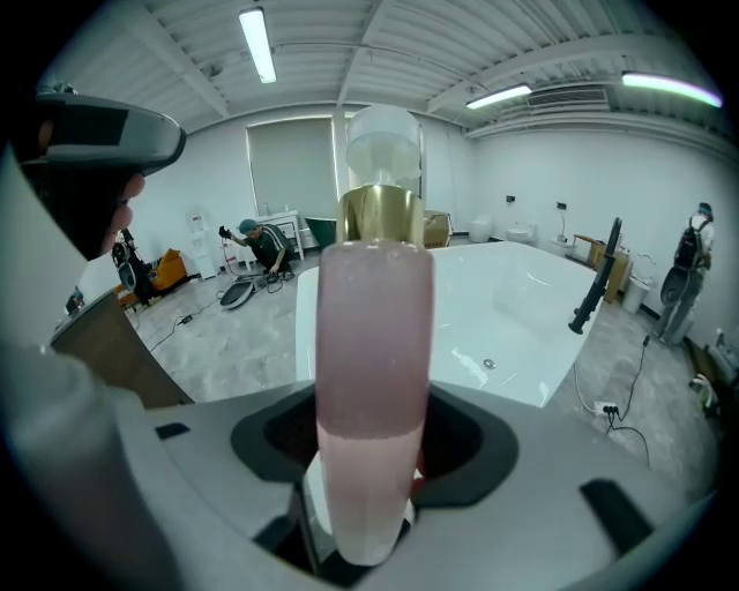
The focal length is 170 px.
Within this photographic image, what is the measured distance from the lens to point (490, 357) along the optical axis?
2.639 feet

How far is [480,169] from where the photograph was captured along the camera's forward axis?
3.405 m

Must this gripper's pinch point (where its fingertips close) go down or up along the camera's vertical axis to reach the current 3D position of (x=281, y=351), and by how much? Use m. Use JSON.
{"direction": "down", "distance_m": 0.341}

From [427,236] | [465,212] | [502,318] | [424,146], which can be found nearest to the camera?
[502,318]

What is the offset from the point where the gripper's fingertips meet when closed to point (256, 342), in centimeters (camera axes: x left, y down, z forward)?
(89.5, 30.9, 107.6)

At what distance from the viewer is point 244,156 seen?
2.177 meters

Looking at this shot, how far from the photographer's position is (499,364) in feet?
2.486

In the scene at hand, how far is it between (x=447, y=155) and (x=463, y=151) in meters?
0.524

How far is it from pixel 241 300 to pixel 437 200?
4345 mm

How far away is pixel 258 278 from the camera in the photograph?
215.2 cm

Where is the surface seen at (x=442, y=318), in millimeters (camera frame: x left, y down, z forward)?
(-419, 136, 1009)

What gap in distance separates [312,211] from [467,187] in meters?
3.812

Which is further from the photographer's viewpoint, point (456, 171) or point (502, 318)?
point (456, 171)

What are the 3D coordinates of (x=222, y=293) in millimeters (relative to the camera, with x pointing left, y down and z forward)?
(2016, -24, 1902)

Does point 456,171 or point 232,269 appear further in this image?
point 456,171

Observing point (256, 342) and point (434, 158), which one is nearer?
point (256, 342)

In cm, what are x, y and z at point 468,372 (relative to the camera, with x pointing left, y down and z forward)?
(-46.1, 37.4, 74.9)

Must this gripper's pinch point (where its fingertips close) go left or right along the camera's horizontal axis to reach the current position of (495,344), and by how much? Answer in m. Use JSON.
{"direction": "right", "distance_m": 0.717}

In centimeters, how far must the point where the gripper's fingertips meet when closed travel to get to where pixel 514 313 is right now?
133.8

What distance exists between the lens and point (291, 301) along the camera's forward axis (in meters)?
1.689

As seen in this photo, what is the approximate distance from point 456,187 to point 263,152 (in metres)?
4.281

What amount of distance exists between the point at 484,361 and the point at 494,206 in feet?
14.182

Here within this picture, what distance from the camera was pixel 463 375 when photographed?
2.417 ft

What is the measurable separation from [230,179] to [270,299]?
2.624 metres

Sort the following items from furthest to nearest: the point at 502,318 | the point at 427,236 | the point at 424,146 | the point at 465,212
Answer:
the point at 465,212 → the point at 424,146 → the point at 427,236 → the point at 502,318

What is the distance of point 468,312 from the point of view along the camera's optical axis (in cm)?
106.8

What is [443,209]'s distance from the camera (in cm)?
391.1
